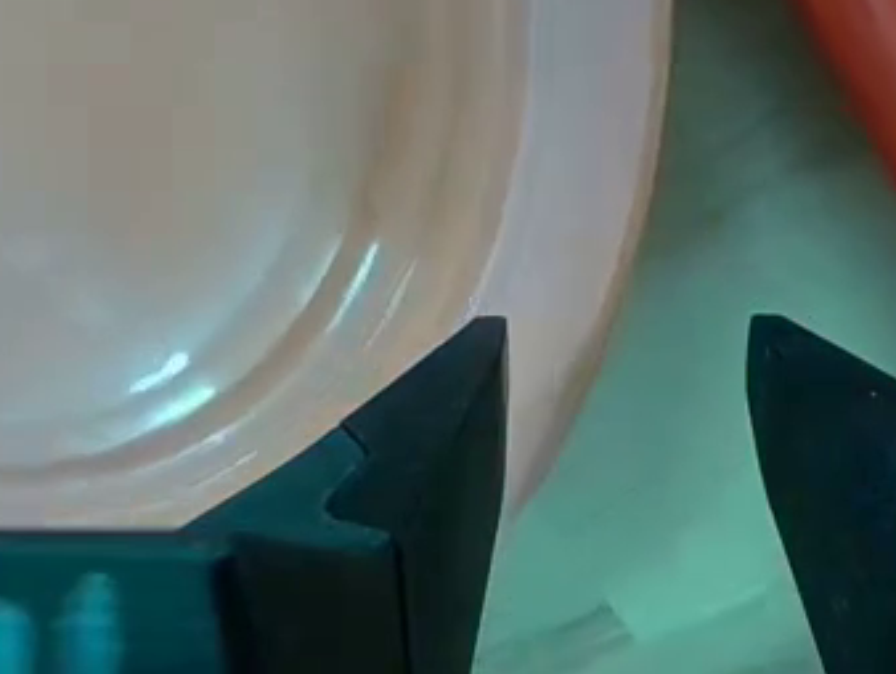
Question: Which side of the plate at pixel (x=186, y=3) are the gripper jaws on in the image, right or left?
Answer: right

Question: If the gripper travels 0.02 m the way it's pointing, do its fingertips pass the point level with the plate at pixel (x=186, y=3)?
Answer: Nope.

